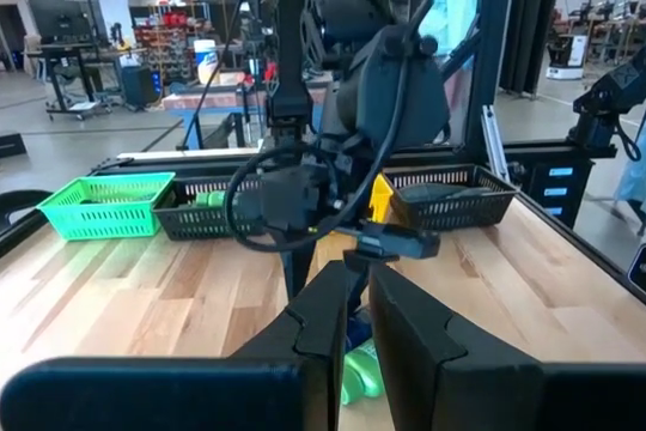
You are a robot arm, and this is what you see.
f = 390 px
Input: Looking at the picture, what's the actual width of the green bin? (in inches) Return JSON.
Output: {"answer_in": 5.6}
Input: How far does the green bin lie from the point of view of this shot? (in inches) Return JSON.
Output: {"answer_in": 19.7}
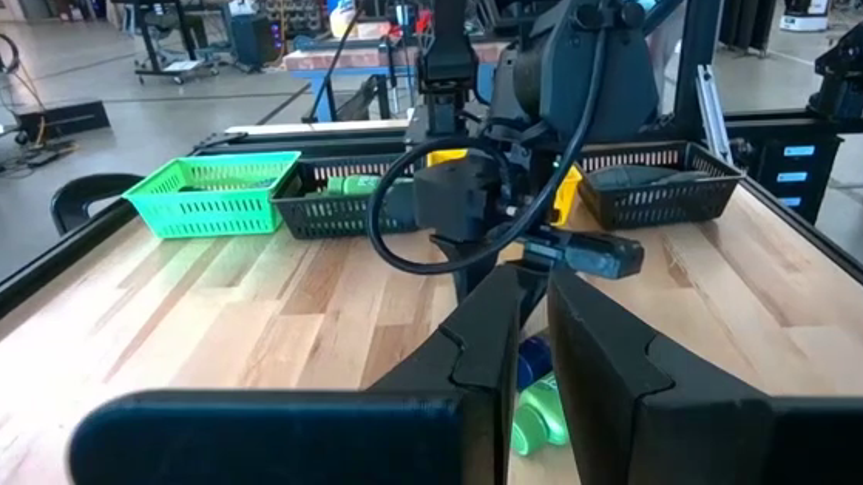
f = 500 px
Input: How far does the green bin lie from the point of view of this shot? (in inches) Return JSON.
Output: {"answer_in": 20.1}
